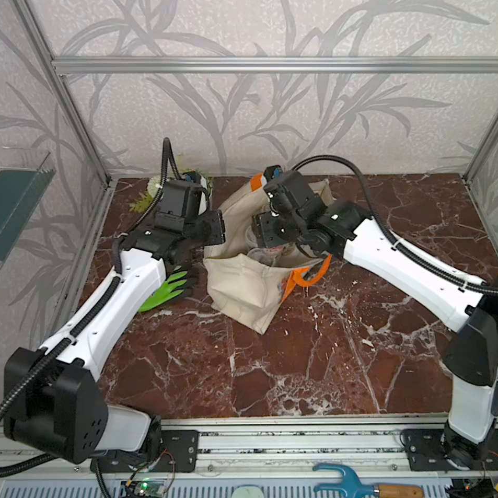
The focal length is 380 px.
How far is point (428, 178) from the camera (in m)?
1.250
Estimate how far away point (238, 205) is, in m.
0.888
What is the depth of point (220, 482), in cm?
72.2
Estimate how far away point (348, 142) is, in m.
1.185
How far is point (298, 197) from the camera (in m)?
0.600
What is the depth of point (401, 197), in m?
1.185
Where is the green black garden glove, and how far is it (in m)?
(168, 291), 0.961 m
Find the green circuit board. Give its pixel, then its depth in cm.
(136, 490), 72.3 cm
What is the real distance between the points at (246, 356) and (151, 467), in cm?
27.3
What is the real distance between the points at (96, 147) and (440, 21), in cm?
99.7
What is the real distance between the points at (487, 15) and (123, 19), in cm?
84.7
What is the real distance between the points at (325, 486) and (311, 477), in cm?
2.9
